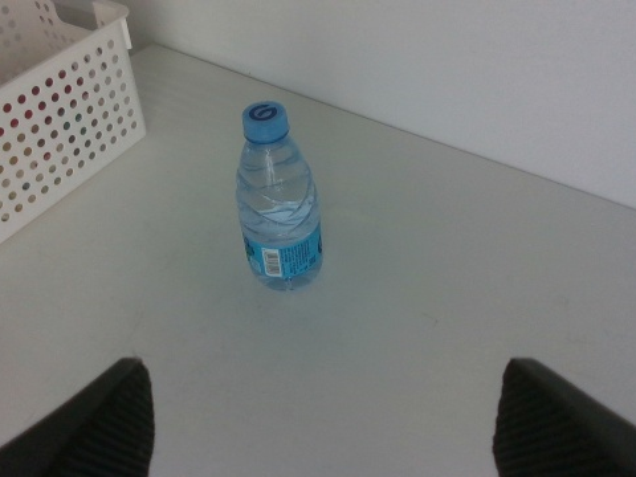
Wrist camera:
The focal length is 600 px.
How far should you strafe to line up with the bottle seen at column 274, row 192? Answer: 2.1 centimetres to the left.
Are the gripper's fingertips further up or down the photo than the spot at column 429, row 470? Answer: Up.
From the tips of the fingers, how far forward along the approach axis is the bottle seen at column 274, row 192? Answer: 32.7 centimetres.
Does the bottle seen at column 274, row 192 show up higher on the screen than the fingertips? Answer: Yes.
